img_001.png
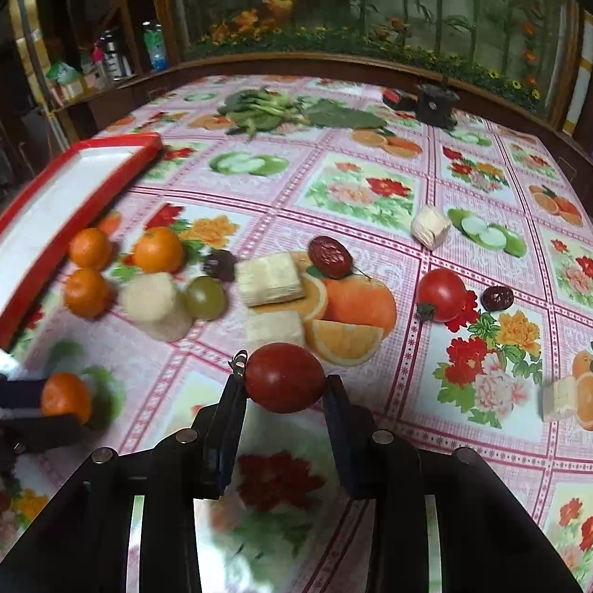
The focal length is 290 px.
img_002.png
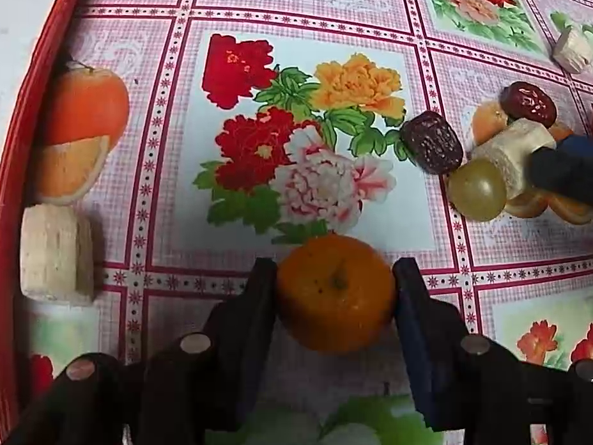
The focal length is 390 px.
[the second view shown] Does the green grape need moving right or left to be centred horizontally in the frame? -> Left.
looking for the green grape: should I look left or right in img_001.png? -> Left.
